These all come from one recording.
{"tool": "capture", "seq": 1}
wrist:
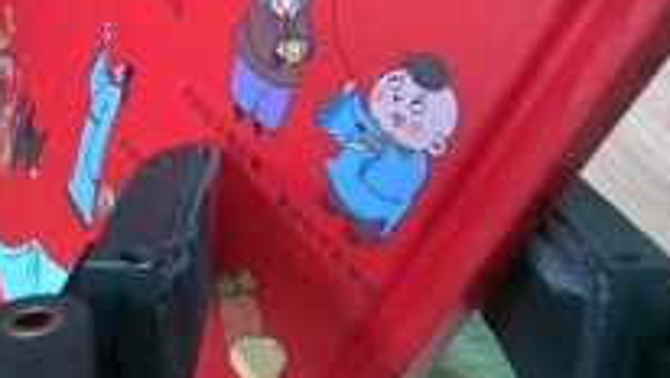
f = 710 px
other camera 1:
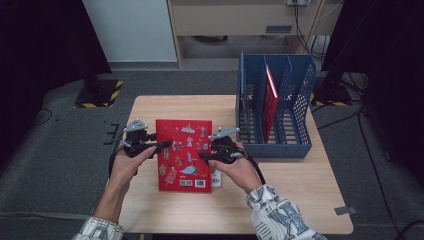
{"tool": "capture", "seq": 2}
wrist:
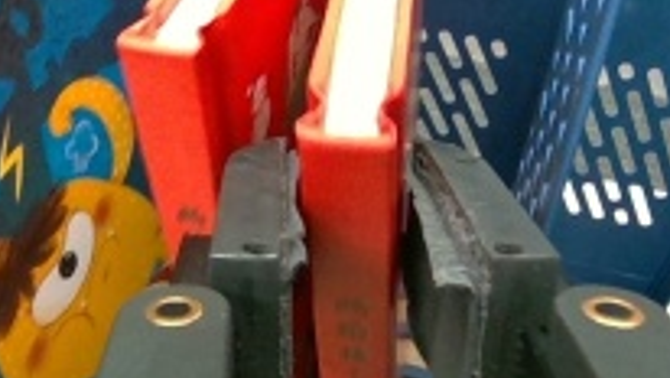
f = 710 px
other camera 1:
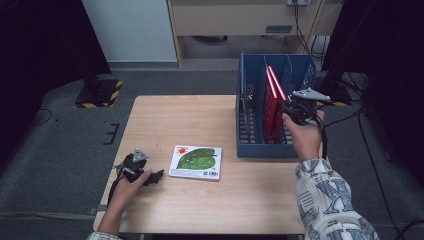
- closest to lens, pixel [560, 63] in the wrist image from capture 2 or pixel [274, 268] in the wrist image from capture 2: Pixel [274, 268] in the wrist image from capture 2
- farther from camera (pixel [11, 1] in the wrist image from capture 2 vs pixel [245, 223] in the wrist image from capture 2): Pixel [11, 1] in the wrist image from capture 2
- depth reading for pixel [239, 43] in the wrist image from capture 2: 3 inches
